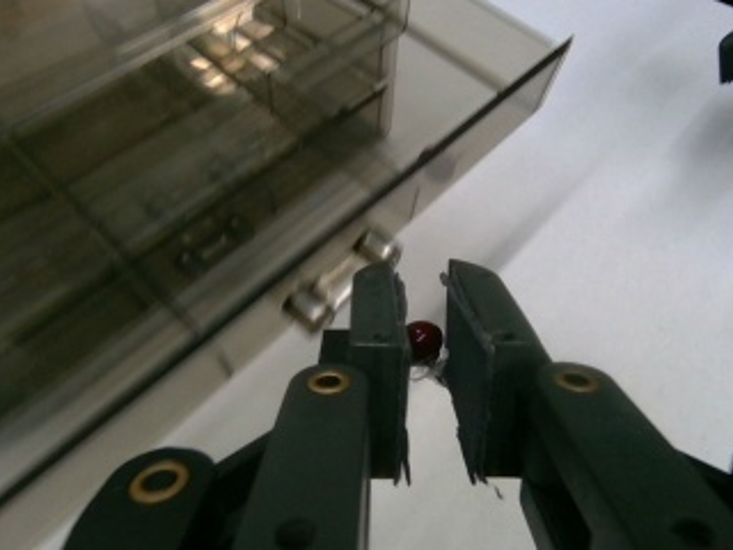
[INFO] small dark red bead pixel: (427, 338)
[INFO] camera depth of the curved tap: can't see any curved tap
